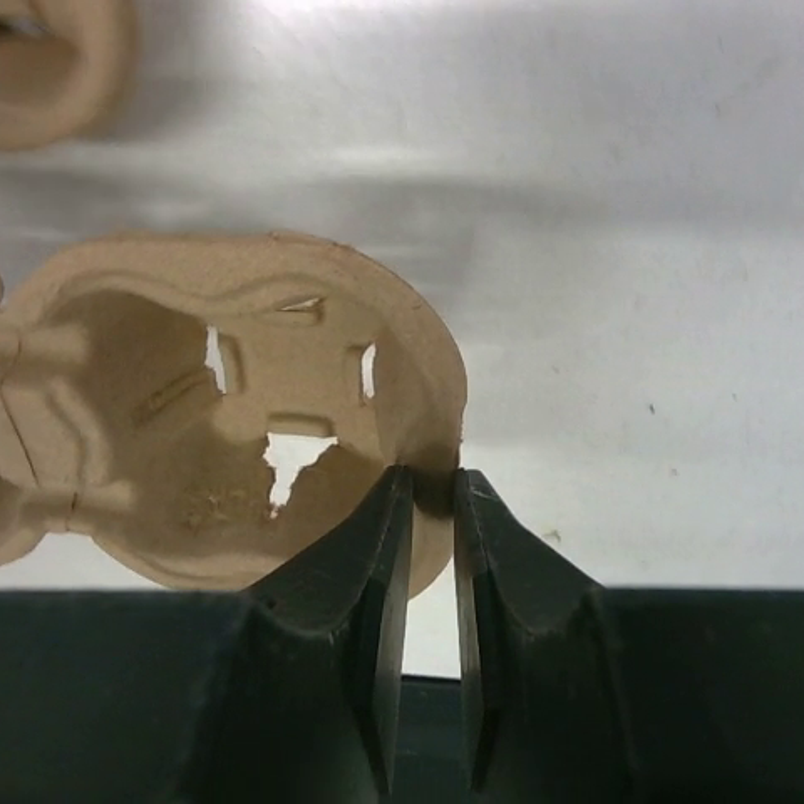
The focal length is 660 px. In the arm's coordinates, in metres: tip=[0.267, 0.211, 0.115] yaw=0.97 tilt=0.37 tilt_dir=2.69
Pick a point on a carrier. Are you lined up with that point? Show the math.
Carrier: pixel (213, 386)
Going straight down, the gripper lands at: (430, 482)
Offset right in the image ≈ -0.063 m
Offset up in the image ≈ 0.003 m
Image right, in the arm's axes = (cos(yaw), sin(yaw)) = (cos(0.97), sin(0.97)) = (0.565, 0.825)
Image up, in the arm's axes = (-sin(yaw), cos(yaw)) = (-0.825, 0.565)
Move = offset right × image right + offset up × image up = -0.063 × (0.565, 0.825) + 0.003 × (-0.825, 0.565) = (-0.038, -0.050) m
Target = tip + move = (0.267, 0.211) + (-0.038, -0.050) = (0.229, 0.161) m
Distance to move = √((-0.038)² + (-0.050)²) = 0.063 m
Lined up (within 0.02 m)? 0.063 ≥ 0.02, so no
